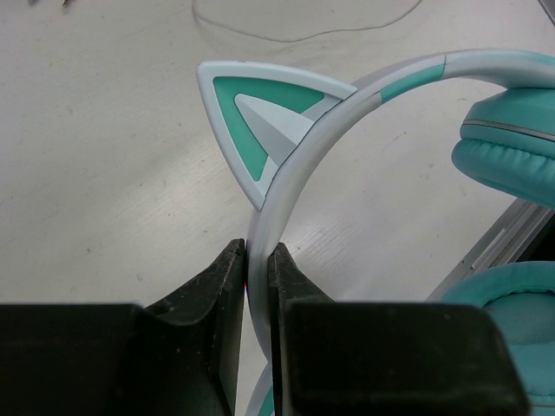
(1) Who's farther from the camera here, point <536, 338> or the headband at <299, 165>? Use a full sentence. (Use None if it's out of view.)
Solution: In terms of distance to the camera, between point <536, 338> and the headband at <299, 165> the larger belongs to point <536, 338>.
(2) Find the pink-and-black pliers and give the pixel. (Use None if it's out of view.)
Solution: None
